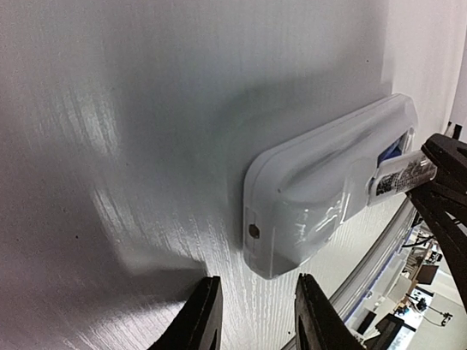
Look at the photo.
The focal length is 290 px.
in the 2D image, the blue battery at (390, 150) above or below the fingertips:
above
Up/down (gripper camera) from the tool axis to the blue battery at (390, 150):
up
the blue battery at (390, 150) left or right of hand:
right
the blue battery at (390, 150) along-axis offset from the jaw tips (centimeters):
5
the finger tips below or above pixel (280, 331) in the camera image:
above
